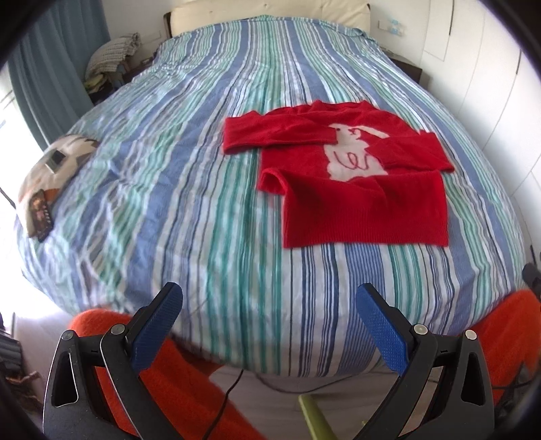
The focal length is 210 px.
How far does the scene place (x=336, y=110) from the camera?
44.1 cm

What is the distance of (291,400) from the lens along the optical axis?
0.487 m

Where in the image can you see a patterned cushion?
[50, 172]

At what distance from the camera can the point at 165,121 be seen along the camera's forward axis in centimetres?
46.9

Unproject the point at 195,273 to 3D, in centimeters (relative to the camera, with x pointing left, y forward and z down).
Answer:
(9.5, 26.0, 6.5)

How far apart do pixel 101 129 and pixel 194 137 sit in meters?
0.492

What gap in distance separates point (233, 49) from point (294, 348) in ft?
4.593

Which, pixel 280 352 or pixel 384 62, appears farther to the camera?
pixel 384 62

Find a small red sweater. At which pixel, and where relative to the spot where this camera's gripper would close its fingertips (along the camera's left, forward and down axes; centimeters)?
(355, 199), offset (-12.4, 14.4, -7.0)

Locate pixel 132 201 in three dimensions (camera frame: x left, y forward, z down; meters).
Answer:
(0.256, 0.335, -0.045)

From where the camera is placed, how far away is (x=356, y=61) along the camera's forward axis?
2.439 feet

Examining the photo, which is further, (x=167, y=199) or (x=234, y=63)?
(x=234, y=63)

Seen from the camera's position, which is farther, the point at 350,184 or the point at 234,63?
the point at 234,63

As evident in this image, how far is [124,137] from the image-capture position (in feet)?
1.491

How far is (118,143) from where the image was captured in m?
0.442

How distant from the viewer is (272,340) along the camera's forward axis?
0.236 m

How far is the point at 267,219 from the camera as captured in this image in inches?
11.61

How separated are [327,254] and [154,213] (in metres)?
0.275

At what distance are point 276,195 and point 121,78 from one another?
2.118m
